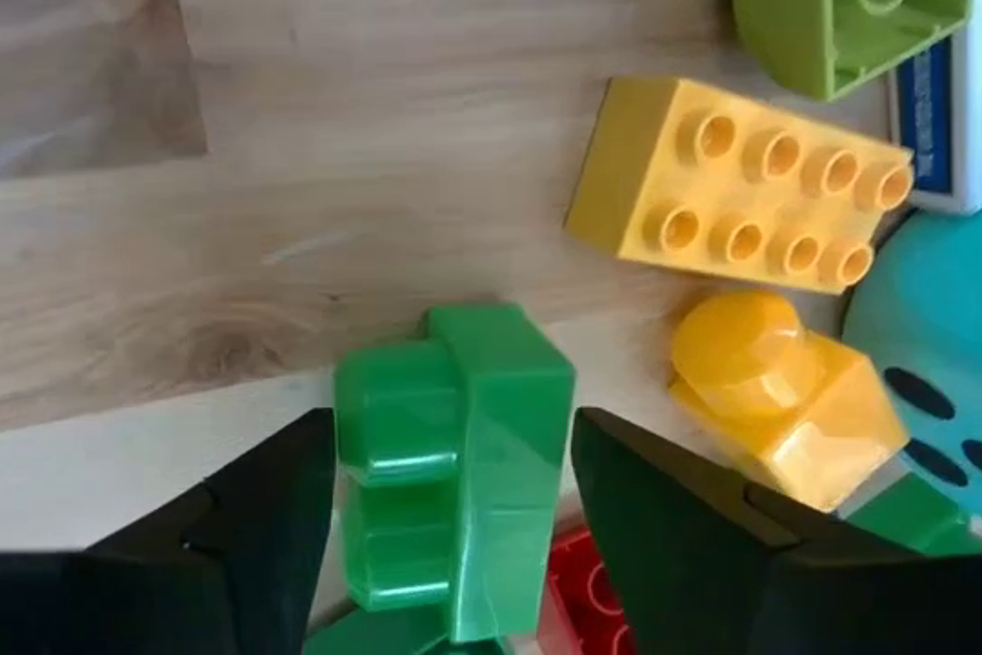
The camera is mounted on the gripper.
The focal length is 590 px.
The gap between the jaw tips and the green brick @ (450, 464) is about 1.1 cm.
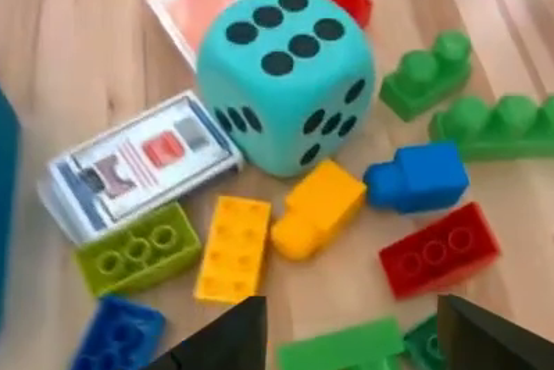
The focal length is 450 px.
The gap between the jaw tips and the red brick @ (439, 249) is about 16.0 cm.
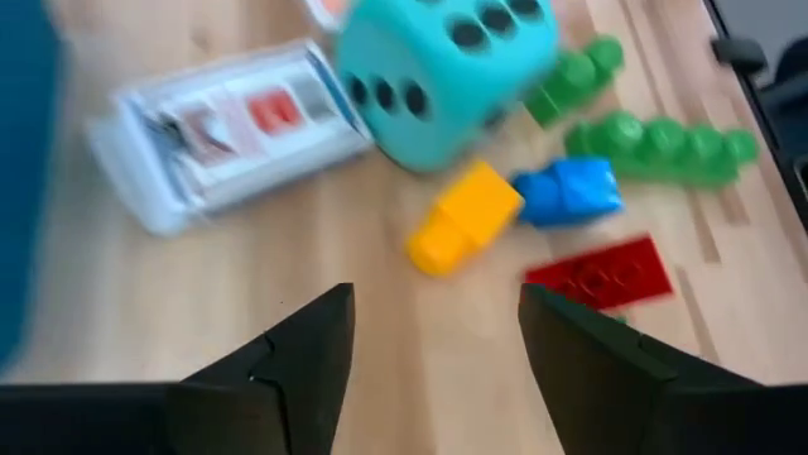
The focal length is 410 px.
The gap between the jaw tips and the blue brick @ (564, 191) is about 13.7 cm.
